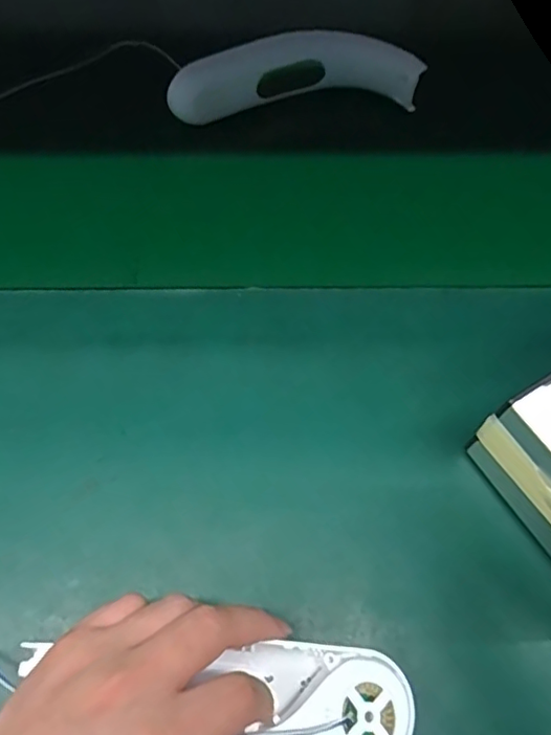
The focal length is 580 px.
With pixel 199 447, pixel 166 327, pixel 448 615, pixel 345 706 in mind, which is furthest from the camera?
pixel 166 327

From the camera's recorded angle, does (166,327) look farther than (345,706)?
Yes

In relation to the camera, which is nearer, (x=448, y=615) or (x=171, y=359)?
(x=448, y=615)

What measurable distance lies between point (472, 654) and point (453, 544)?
57mm

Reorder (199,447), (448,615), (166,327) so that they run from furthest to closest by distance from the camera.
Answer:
(166,327) > (199,447) > (448,615)

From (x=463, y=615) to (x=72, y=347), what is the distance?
0.29 metres

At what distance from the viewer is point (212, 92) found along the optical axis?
44.4cm

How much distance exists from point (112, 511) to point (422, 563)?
181 mm

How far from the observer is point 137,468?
0.35 metres

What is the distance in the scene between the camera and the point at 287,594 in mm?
324

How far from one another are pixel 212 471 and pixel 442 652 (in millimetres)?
161

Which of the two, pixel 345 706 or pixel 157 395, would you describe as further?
pixel 157 395

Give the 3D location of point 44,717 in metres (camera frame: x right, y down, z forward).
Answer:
(-0.089, 0.136, 0.225)

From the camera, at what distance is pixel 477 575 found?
32.5cm

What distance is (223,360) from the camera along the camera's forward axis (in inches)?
15.08

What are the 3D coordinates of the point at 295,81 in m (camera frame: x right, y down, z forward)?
(0.017, -0.233, 0.474)

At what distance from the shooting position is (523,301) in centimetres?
40.5

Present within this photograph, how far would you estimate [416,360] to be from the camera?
15.20 inches

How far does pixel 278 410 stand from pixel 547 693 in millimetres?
209

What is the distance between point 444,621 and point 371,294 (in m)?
0.21

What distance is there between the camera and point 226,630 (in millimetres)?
256

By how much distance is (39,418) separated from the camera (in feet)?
1.21

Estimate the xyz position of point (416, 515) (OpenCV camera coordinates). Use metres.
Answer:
(0.081, 0.085, 0.334)
